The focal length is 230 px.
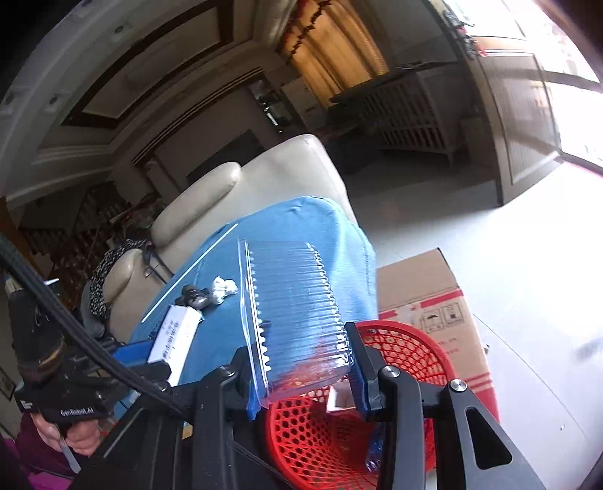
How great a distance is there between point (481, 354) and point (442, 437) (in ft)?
1.14

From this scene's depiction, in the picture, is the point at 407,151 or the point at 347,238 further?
the point at 407,151

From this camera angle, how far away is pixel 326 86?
3140mm

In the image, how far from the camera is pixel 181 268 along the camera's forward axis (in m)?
0.93

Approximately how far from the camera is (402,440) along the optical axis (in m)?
0.04

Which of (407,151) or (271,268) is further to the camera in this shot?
(407,151)

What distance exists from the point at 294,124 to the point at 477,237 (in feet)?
14.45

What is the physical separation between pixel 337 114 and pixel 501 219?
3.47 m

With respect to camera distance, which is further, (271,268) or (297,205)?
(297,205)

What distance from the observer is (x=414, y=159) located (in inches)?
78.00

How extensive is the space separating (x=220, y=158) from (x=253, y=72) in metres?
1.99

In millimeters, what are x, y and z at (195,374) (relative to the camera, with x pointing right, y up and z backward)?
(-186, -184, -331)

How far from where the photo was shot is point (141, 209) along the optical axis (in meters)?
3.02

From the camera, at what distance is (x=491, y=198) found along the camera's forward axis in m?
1.04

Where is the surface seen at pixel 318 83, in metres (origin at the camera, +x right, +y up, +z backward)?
(0.234, 3.300, -3.240)

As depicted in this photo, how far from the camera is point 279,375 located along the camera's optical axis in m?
0.09

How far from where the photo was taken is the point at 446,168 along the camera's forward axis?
153.9 cm

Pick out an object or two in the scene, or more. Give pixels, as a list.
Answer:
- clear ridged plastic tray (298, 309)
